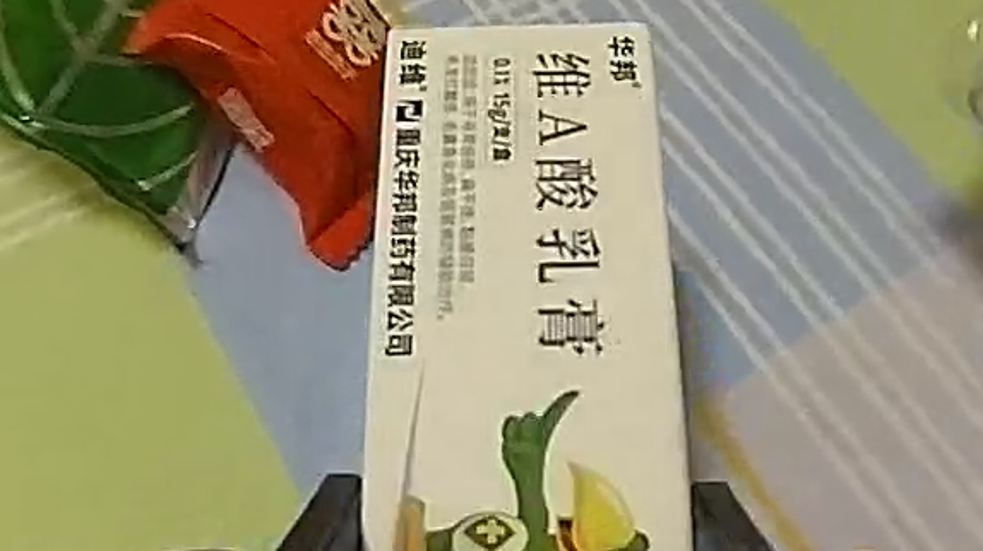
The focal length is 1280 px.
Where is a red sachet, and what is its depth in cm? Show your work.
Pixel: (276, 40)
Opposite edges: (244, 139), (380, 14)
Size in the image = √((380 - 244)² + (139 - 14)²) = 185 px
Physical size ≈ 3.5 cm
Distance = focal length × physical size / size in the image = 1280 × 3.5 / 185 = 24.2 cm
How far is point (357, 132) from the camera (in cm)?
23.6
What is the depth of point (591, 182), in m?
0.156
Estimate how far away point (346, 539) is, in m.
0.127
